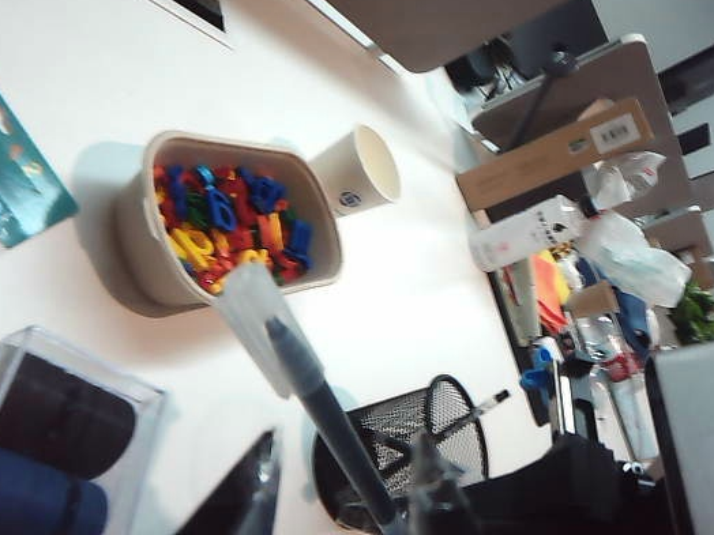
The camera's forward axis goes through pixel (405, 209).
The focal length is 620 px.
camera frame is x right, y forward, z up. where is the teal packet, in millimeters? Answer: (-201, 316, 8)
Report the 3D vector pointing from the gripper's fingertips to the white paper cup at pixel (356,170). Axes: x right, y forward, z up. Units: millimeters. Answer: (-31, 408, 70)
